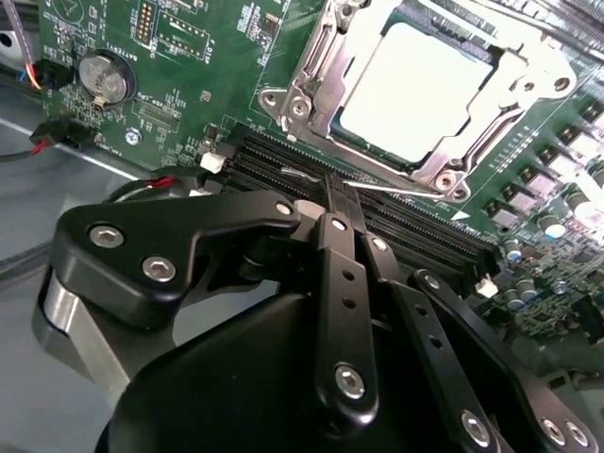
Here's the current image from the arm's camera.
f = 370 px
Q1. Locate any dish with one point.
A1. No dish in this image

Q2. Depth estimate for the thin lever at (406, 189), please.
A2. 17.1 centimeters

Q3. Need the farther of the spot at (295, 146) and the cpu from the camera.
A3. The spot at (295, 146)

